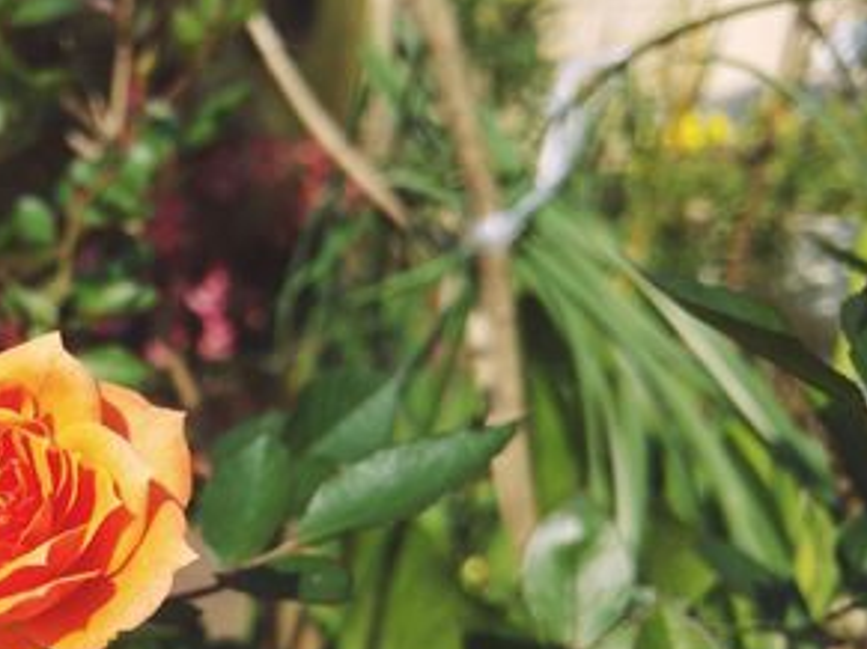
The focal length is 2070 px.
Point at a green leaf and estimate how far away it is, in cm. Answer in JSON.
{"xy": [400, 480], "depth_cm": 36.1}
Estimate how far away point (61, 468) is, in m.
0.303
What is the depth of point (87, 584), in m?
0.303
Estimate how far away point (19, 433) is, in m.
0.304
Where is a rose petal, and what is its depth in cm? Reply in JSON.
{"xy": [120, 590], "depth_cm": 29.9}
